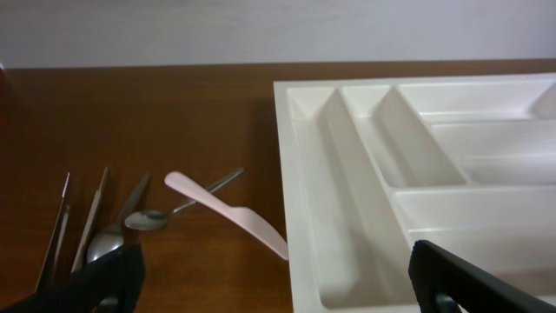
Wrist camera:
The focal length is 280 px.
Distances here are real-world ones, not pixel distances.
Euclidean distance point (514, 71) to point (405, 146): 15.8 inches
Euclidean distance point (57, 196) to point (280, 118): 10.7 inches
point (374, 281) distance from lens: 9.5 inches
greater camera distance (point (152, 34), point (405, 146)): point (152, 34)
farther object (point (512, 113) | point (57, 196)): point (512, 113)
